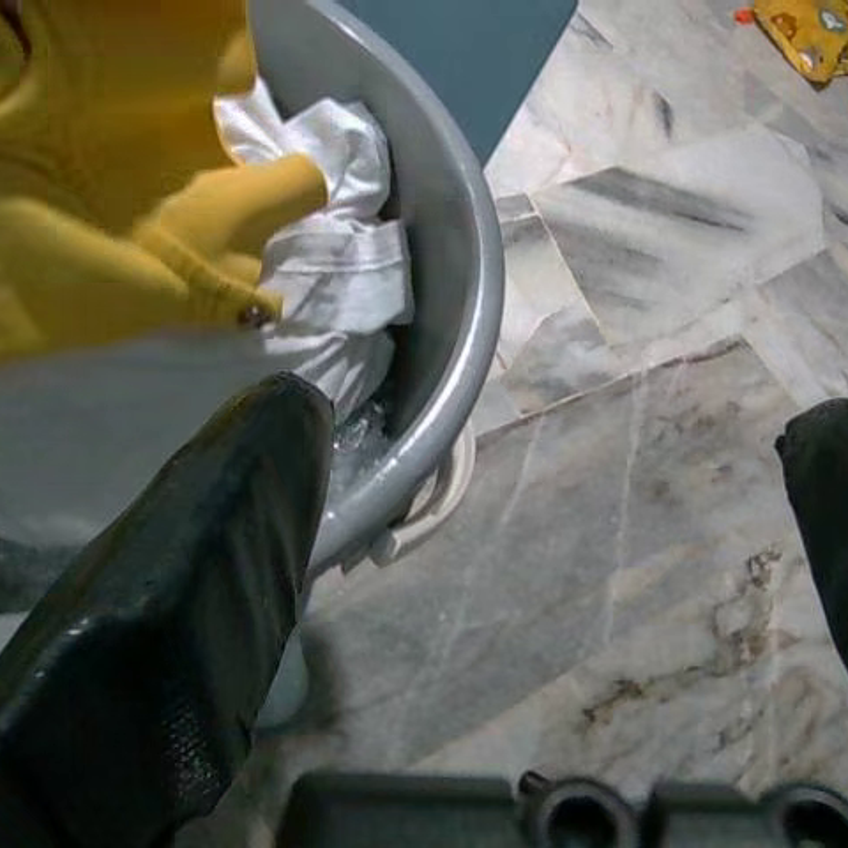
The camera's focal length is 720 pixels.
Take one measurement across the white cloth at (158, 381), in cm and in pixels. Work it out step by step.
Real size ≈ 23.5 cm
Endpoints: (2, 535), (387, 157)
Size in pixels = √((387 - 2)² + (535 - 157)²) = 540 px
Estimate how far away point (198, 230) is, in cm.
22.7
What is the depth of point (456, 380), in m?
0.264
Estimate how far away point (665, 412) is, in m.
1.028
